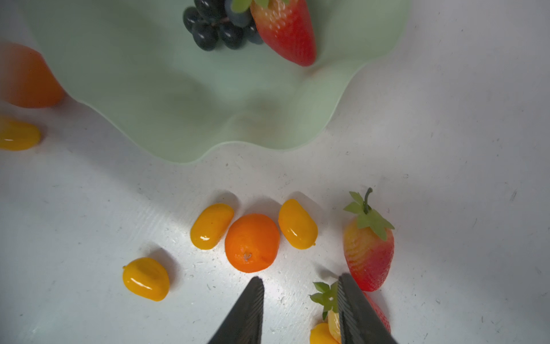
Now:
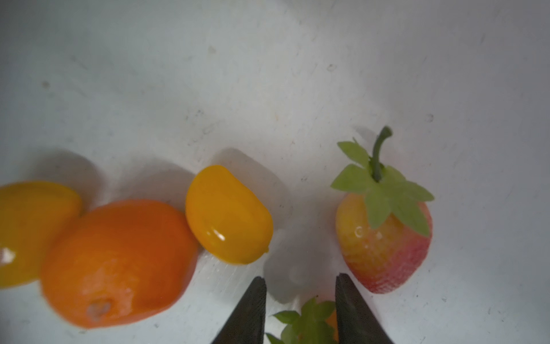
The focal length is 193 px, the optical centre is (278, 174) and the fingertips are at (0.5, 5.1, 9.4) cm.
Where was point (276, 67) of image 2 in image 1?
[320, 154]
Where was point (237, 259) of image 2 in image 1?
[299, 246]
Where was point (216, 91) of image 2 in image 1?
[292, 165]
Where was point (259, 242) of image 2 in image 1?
[310, 238]
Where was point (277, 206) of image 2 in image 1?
[320, 222]
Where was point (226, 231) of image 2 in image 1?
[296, 230]
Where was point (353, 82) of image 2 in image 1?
[359, 159]
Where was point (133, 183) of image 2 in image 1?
[252, 206]
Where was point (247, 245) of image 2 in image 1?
[304, 239]
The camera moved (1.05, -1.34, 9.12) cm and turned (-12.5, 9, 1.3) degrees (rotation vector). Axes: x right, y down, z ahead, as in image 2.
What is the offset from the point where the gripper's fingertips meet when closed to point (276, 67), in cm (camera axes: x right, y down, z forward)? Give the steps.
In image 1: (320, 154)
Lens distortion: small, but non-square pixels can throw off triangulation
Depth by eye ≈ 8.6 cm
Right of the camera ≈ -0.1 cm
Down from the camera ≈ -4.5 cm
From the fingertips = (right, down, depth) - fingertips = (-0.1, -4.5, 8.6) - (0.5, 5.1, 9.4) = (-0.6, -9.6, -0.8) cm
Between the fingers? no
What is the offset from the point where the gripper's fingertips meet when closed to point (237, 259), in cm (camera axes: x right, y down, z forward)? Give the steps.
In image 1: (299, 246)
Lens distortion: small
Without the rotation = (299, 246) rotated by (12.5, -9, -1.3) degrees = (269, 201)
Parallax in y = 201 - 259 = -58 px
Pixels from centre = 201 - 174 = 27 px
Depth = (focal length * move down - pixels from centre * move ahead) / parallax = (193 * (-1.34) - 27 * 9.12) / (-58) = (-258.62 - 246.24) / (-58) = -504.86 / (-58) = 8.7 cm
Right of the camera ≈ -1.9 cm
Down from the camera ≈ 3.6 cm
From the fingertips = (right, down, depth) - fingertips = (-1.9, 3.6, 8.7) - (0.5, 5.1, 9.4) = (-2.4, -1.5, -0.7) cm
Between the fingers? maybe
